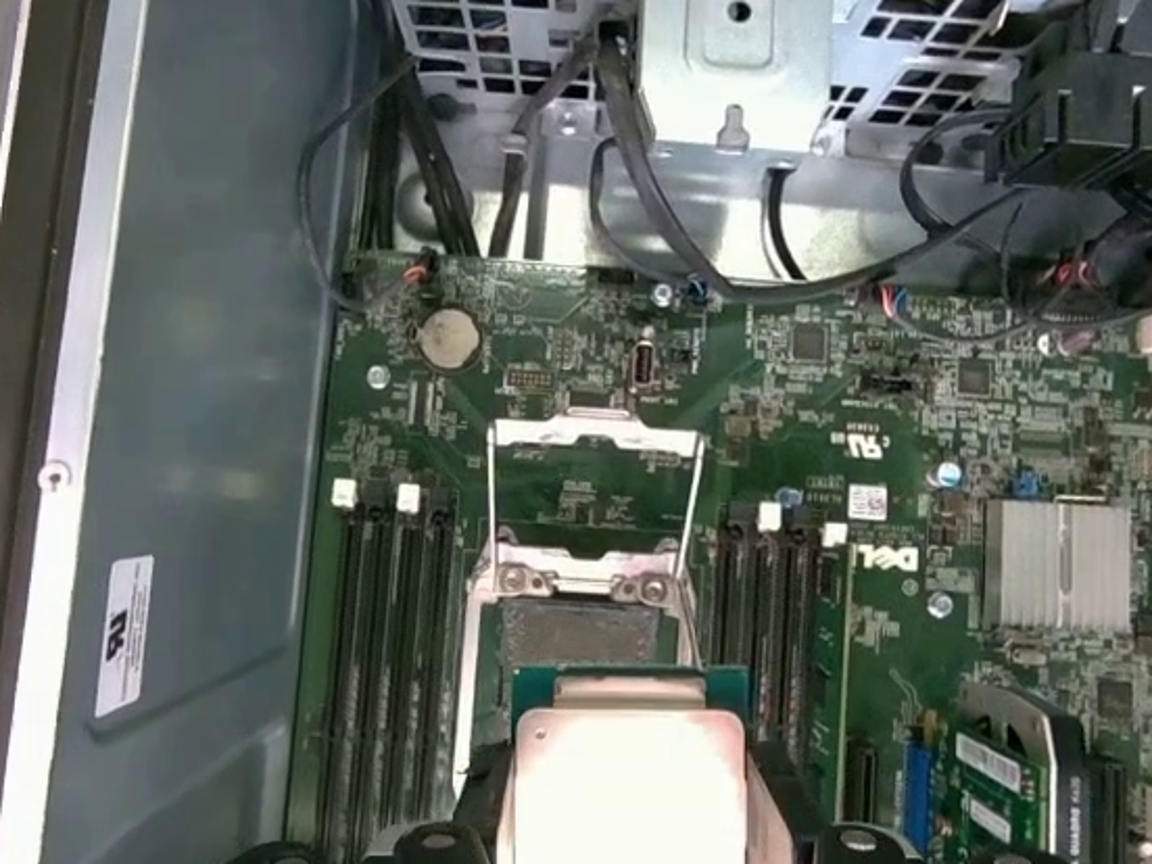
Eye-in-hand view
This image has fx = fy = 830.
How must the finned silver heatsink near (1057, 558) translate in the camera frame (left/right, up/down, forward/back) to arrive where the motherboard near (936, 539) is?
left by 3.5 centimeters, then up by 0.5 centimeters, then forward by 1.1 centimeters
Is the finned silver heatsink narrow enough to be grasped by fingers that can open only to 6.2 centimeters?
yes
